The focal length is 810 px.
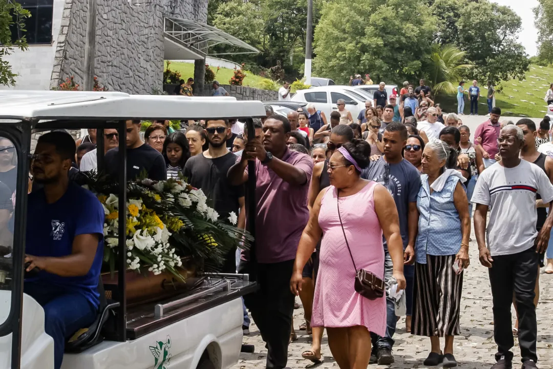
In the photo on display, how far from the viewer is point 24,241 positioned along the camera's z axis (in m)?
3.61

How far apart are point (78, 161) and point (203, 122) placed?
11.1 feet

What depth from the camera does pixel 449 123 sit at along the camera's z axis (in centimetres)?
1448

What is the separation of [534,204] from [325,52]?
4519cm

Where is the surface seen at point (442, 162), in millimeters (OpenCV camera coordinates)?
(1564, -210, 7602)

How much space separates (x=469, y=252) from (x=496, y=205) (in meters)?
6.49

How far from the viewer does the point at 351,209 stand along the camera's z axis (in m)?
6.08

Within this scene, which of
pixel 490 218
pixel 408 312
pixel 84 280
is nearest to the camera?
pixel 84 280

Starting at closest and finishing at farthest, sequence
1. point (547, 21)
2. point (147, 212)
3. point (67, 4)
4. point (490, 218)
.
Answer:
1. point (147, 212)
2. point (490, 218)
3. point (67, 4)
4. point (547, 21)

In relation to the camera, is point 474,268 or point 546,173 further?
point 474,268

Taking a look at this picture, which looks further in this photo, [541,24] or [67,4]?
[541,24]

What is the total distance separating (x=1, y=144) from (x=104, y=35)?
23735 millimetres

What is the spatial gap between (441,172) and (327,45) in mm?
44850

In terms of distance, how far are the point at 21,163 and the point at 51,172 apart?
89cm

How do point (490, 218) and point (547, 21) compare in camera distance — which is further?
point (547, 21)

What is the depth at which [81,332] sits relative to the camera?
4.31 meters

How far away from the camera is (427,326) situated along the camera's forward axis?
24.7ft

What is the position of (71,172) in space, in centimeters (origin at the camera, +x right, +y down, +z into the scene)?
(-144, -8, 565)

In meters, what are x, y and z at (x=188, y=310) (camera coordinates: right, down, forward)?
(-0.56, 0.79, 5.08)

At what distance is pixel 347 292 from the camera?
6039 millimetres

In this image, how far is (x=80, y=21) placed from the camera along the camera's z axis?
968 inches

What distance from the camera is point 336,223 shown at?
6.12 metres

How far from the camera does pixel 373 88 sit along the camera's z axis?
109ft
